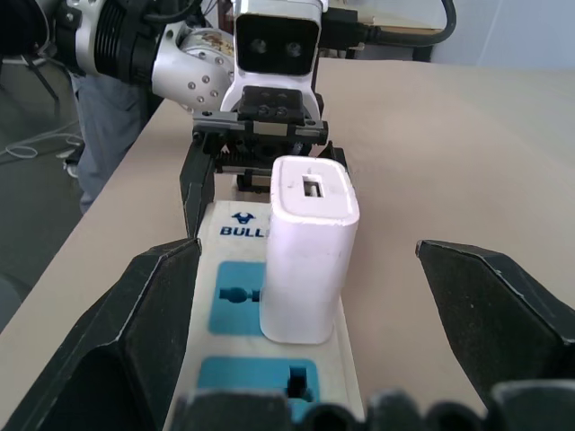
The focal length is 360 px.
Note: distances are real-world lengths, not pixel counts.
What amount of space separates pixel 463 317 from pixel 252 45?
0.545 feet

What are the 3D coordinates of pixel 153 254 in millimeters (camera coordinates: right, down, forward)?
(-29, 9, 78)

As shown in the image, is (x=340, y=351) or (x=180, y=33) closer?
(x=340, y=351)

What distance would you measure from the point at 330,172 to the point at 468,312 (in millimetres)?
57

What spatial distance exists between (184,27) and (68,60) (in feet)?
0.286

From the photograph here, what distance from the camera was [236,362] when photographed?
0.106 meters

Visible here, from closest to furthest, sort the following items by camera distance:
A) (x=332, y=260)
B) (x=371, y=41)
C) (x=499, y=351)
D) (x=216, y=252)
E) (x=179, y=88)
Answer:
(x=499, y=351) → (x=332, y=260) → (x=216, y=252) → (x=371, y=41) → (x=179, y=88)

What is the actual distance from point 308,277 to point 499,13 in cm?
120.2

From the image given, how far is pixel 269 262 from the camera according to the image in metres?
0.101

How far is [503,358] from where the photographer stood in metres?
0.067

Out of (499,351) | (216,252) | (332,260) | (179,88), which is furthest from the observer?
(179,88)

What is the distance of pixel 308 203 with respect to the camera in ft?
0.320

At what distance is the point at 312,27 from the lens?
0.176 m

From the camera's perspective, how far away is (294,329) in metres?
0.109

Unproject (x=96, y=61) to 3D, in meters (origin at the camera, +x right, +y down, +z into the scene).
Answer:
(-0.134, -0.111, 0.252)

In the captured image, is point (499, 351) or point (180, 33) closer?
point (499, 351)

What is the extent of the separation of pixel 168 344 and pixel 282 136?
144 mm

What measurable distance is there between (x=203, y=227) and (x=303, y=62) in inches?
4.31

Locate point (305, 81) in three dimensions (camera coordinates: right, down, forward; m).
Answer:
(0.014, -0.080, 0.211)

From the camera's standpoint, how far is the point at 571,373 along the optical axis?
0.057 metres

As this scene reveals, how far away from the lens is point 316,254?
9.5 centimetres

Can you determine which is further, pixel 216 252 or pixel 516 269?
pixel 216 252

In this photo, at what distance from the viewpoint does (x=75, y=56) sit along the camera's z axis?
249mm
